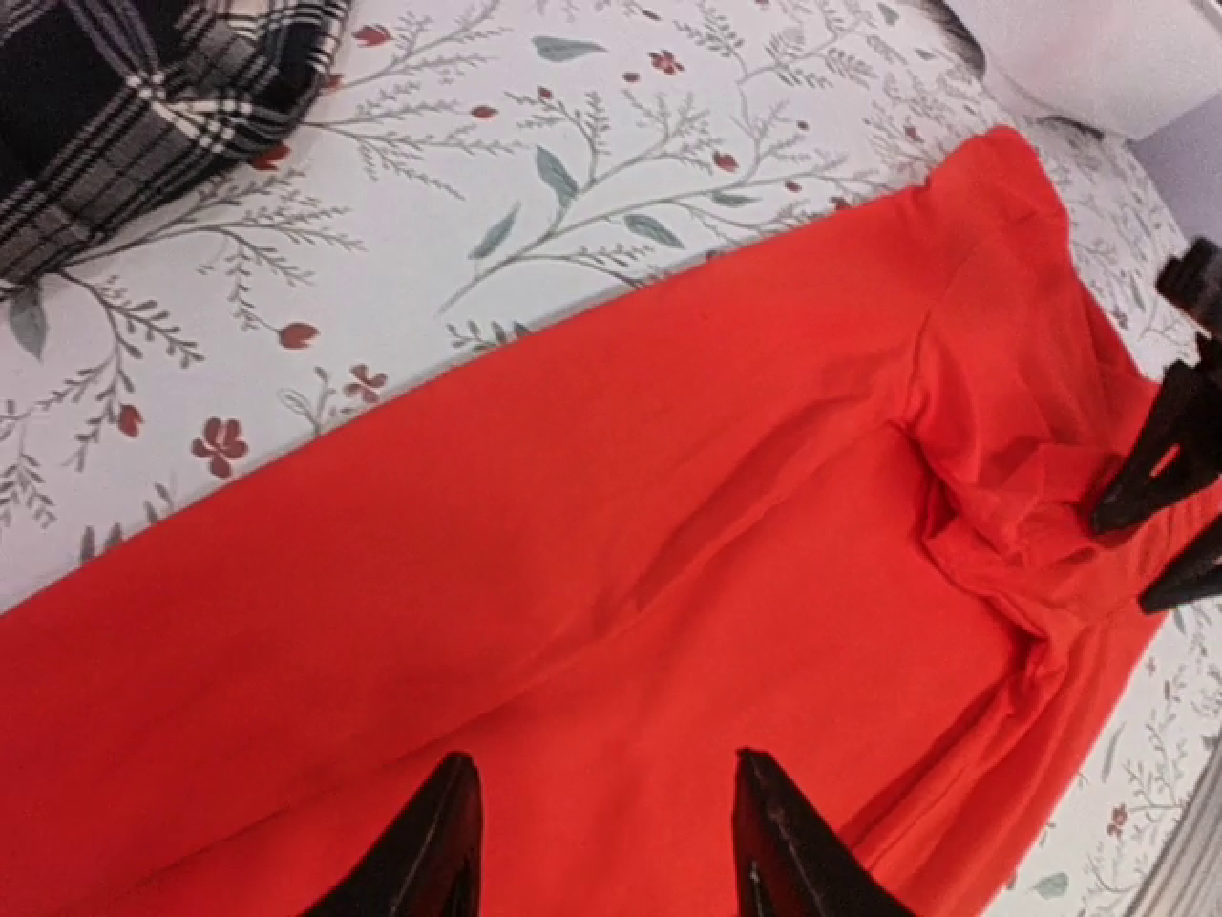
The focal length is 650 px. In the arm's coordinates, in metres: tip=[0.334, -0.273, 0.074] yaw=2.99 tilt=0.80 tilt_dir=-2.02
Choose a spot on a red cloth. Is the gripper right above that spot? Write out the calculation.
Red cloth: at (757, 507)
Where the gripper would land: (529, 728)
Error right in the picture ≈ 0.069 m
Error up in the picture ≈ 0.064 m
Picture right, in the arm's axes = (cos(yaw), sin(yaw)) = (cos(2.99), sin(2.99)) = (-0.989, 0.151)
Picture up, in the arm's axes = (-sin(yaw), cos(yaw)) = (-0.151, -0.989)
Move = error right * picture right + error up * picture up = 0.069 * (-0.989, 0.151) + 0.064 * (-0.151, -0.989) = (-0.078, -0.053) m
Target = tip + move = (0.334, -0.273) + (-0.078, -0.053) = (0.256, -0.326) m
Length of the move = sqrt((-0.078)^2 + (-0.053)^2) = 0.094 m
Lined up (within 0.02 m)? 0.094 >= 0.02, so no
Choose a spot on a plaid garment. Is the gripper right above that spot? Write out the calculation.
Plaid garment: at (134, 100)
Where the gripper would land: (529, 728)
Error right in the picture ≈ -0.127 m
Error up in the picture ≈ 0.151 m
Picture right, in the arm's axes = (cos(yaw), sin(yaw)) = (cos(2.99), sin(2.99)) = (-0.989, 0.151)
Picture up, in the arm's axes = (-sin(yaw), cos(yaw)) = (-0.151, -0.989)
Move = error right * picture right + error up * picture up = -0.127 * (-0.989, 0.151) + 0.151 * (-0.151, -0.989) = (0.103, -0.169) m
Target = tip + move = (0.334, -0.273) + (0.103, -0.169) = (0.437, -0.442) m
Length of the move = sqrt(0.103^2 + (-0.169)^2) = 0.198 m
Lined up (within 0.02 m)? 0.198 >= 0.02, so no
